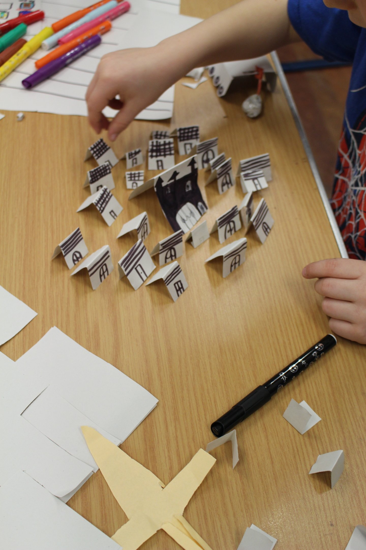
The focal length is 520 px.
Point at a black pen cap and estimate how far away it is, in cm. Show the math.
Location: (241, 411)
Edge pixels: (212, 432), (267, 390)
Span in the image = √((267 - 212)² + (432 - 390)²) = 69 px
Physical span ≈ 5.5 cm
Depth = focal length × physical span / span in the image = 520 × 5.5 / 69 = 41.4 cm
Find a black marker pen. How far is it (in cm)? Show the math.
Location: (271, 387)
Edge pixels: (213, 433), (335, 336)
Span in the image = √((335 - 213)² + (433 - 336)²) = 156 px
Physical span ≈ 12.7 cm
Depth = focal length × physical span / span in the image = 520 × 12.7 / 156 = 42.3 cm
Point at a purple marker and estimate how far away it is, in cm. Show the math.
Location: (61, 62)
Edge pixels: (23, 86), (100, 37)
Span in the image = √((100 - 23)² + (86 - 37)²) = 91 px
Physical span ≈ 10.8 cm
Depth = focal length × physical span / span in the image = 520 × 10.8 / 91 = 61.7 cm
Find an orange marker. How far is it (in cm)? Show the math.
Location: (73, 44)
Edge pixels: (35, 65), (110, 22)
Span in the image = √((110 - 35)² + (65 - 22)²) = 86 px
Physical span ≈ 10.6 cm
Depth = focal length × physical span / span in the image = 520 × 10.6 / 86 = 64.1 cm
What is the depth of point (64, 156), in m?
0.56
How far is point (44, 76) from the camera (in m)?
0.61
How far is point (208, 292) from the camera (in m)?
0.48
